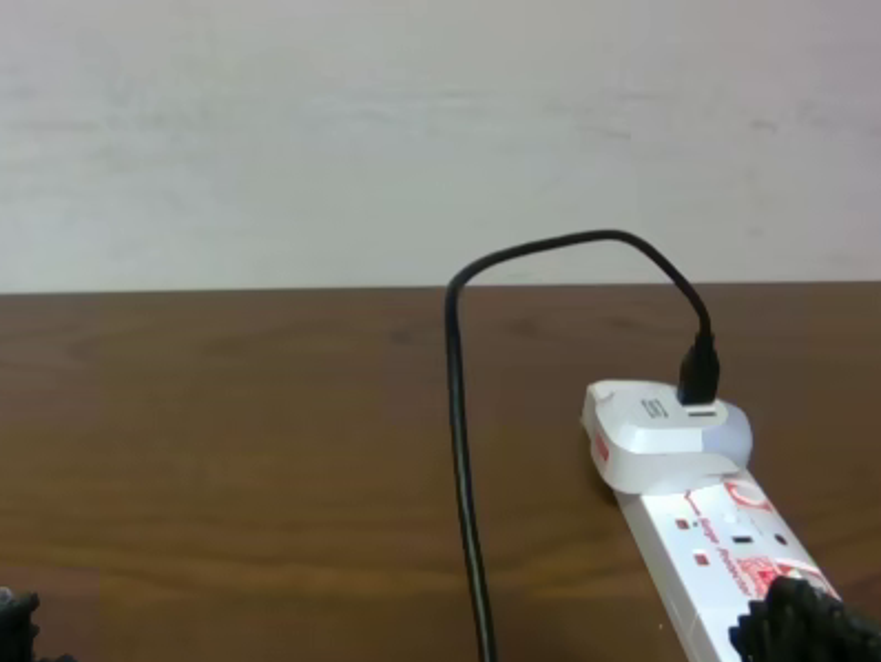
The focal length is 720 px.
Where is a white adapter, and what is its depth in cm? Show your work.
Location: (671, 450)
Opposite edges: (647, 564), (771, 505)
Size in pixels = sqrt((771 - 647)^2 + (564 - 505)^2) = 137 px
Physical size: about 6.4 cm
Distance = focal length * physical size / size in pixels = 720 * 6.4 / 137 = 33.6 cm
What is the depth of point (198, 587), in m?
0.328
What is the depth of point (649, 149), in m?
0.565
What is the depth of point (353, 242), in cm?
60.5
